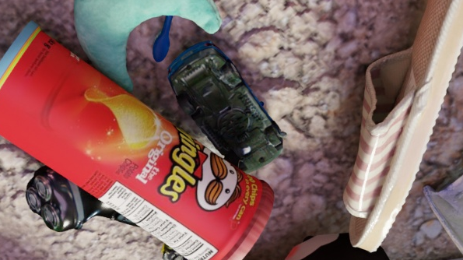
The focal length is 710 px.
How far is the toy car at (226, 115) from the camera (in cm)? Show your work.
Edge pixels: (183, 51), (266, 165)
Real size ≈ 11.0 cm
Size in pixels = sqrt((266 - 183)^2 + (165 - 51)^2) = 141 px
Depth = focal length * real size / size in pixels = 710 * 11.0 / 141 = 55.4 cm
